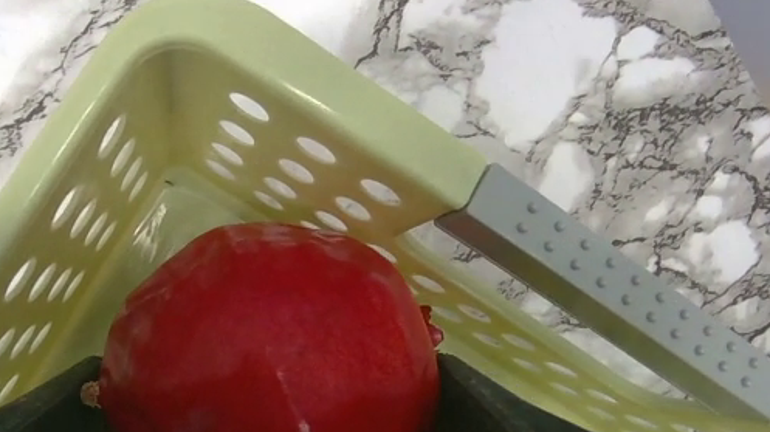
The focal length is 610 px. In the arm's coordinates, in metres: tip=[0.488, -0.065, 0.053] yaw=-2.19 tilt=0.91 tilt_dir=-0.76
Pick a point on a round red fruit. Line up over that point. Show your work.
Round red fruit: at (270, 381)
Going straight down, the gripper lands at: (272, 371)
Gap right in the image ≈ -0.007 m
Gap up in the image ≈ 0.004 m
Image right, in the arm's axes = (cos(yaw), sin(yaw)) = (cos(-2.19), sin(-2.19)) = (-0.580, -0.814)
Image up, in the arm's axes = (-sin(yaw), cos(yaw)) = (0.814, -0.580)
Move = gap right * image right + gap up * image up = -0.007 * (-0.580, -0.814) + 0.004 * (0.814, -0.580) = (0.007, 0.003) m
Goal = tip + move = (0.488, -0.065) + (0.007, 0.003) = (0.495, -0.062) m
Length of the move = sqrt(0.007^2 + 0.003^2) = 0.008 m
Lined up already (within 0.02 m)? 0.008 < 0.02, so yes
